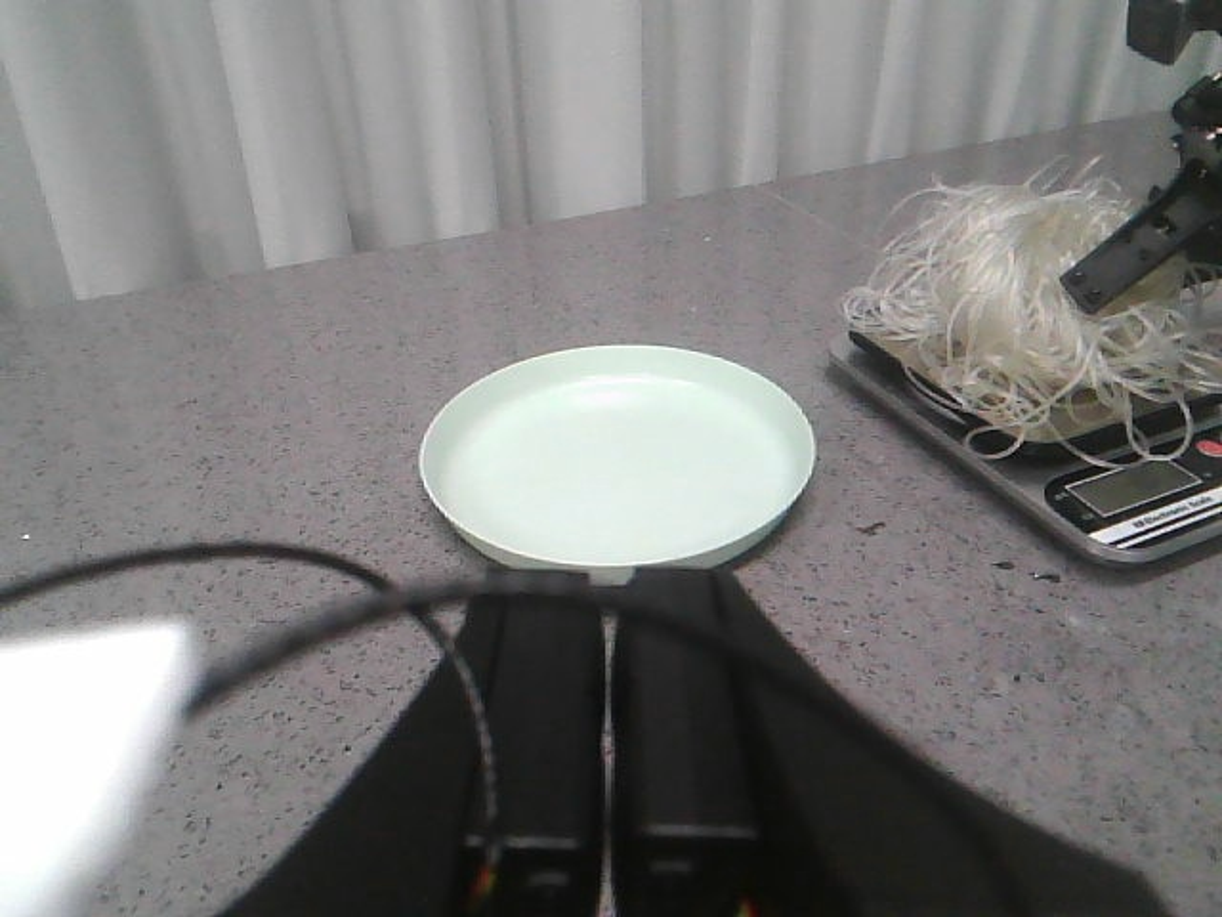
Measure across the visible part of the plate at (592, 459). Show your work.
Actual span ≈ 18.0 cm
Edge pixels: (421, 459), (814, 459)
Span in the image = 814 - 421 = 393 px
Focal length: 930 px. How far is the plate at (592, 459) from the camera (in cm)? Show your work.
Depth = focal length · actual span / span in the image = 930 · 18.0 / 393 = 42.6 cm
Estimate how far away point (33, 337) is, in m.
0.611
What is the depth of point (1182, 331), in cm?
40.6
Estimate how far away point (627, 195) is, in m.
0.775
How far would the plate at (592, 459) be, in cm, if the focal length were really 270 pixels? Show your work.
Depth = focal length · actual span / span in the image = 270 · 18.0 / 393 = 12.4 cm
